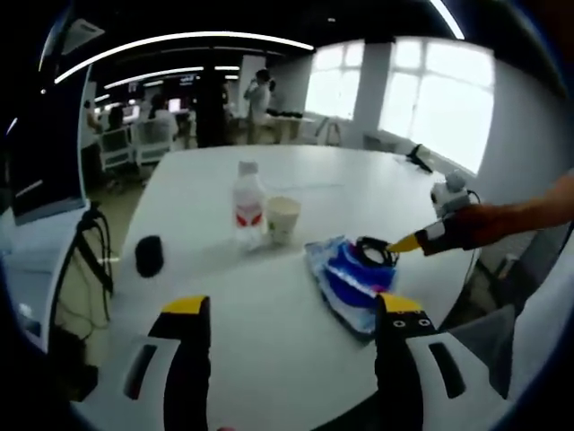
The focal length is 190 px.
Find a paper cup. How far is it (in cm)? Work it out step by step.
Pixel: (283, 210)
Edge pixels: (283, 197), (283, 243)
Span in the image = 243 − 197 = 46 px
Physical span ≈ 9.6 cm
Distance from the camera = focal length × physical span / span in the image = 190 × 9.6 / 46 = 39.7 cm
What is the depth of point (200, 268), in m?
0.308
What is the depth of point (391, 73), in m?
2.088
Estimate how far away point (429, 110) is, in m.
1.803
